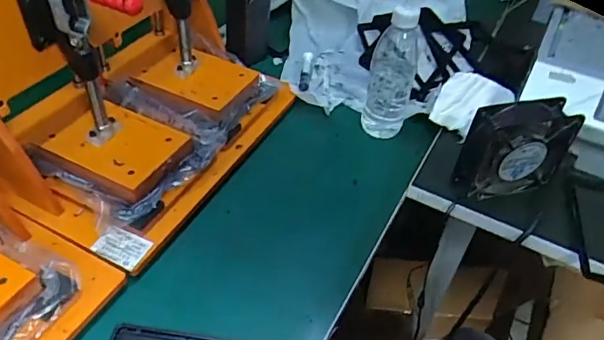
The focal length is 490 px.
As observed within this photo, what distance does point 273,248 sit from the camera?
1.984 ft

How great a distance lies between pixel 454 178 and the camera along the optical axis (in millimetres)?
587

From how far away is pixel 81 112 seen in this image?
56.8cm

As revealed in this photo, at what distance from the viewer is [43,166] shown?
528 millimetres

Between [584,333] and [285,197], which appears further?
[584,333]

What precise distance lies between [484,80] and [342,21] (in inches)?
10.76

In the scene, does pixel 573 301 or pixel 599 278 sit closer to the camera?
pixel 599 278

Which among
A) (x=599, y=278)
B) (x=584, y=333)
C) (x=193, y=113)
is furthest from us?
(x=584, y=333)

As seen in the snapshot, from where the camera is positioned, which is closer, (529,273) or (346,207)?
(346,207)

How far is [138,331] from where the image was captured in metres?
0.456

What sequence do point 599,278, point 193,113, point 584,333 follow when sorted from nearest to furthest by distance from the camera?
point 599,278
point 193,113
point 584,333

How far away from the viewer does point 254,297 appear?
0.574 m

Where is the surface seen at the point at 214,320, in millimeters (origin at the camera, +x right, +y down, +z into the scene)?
(-96, 164, 535)

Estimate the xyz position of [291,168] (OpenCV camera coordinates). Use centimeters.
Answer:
(-1.4, -0.2, 63.3)

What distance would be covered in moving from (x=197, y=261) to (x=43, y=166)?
7.63 inches

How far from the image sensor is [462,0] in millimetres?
787

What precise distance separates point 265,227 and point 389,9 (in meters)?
0.420

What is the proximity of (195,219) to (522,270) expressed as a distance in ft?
2.805

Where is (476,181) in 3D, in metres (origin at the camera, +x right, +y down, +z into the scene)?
(0.207, 0.014, 0.580)

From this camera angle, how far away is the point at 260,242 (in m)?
0.601

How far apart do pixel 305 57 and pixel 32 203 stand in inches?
17.50

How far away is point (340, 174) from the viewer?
651mm

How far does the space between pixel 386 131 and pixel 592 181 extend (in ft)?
0.880
